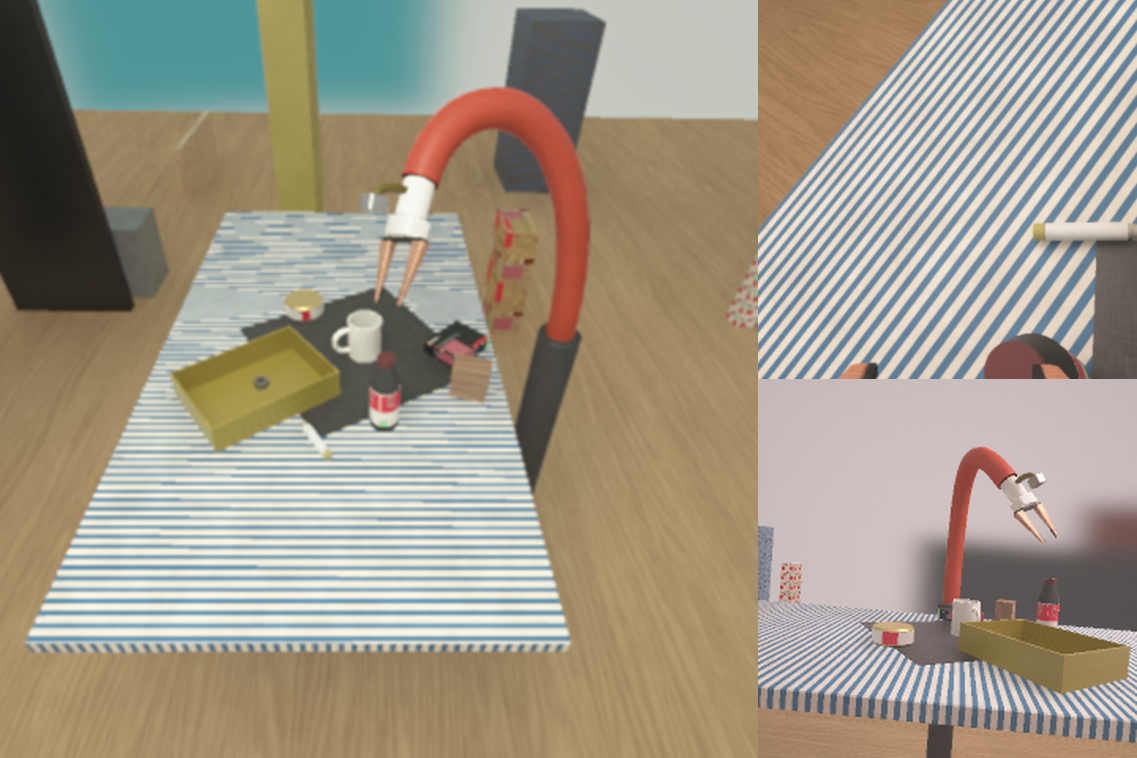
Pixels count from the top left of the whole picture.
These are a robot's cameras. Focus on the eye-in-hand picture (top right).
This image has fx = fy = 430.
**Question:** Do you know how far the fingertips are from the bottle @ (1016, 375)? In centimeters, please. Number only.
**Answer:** 10

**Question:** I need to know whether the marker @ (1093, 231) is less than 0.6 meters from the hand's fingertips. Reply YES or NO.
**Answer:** YES.

